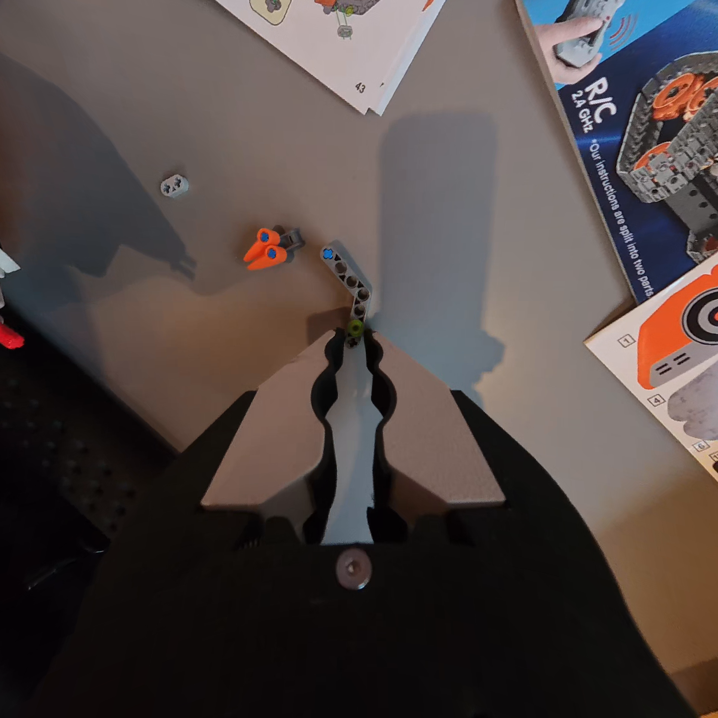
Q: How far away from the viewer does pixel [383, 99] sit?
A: 12.8 cm
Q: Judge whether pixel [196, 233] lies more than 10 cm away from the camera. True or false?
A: true
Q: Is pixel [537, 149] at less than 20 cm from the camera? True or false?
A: true
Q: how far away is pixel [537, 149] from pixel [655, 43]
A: 4.1 cm
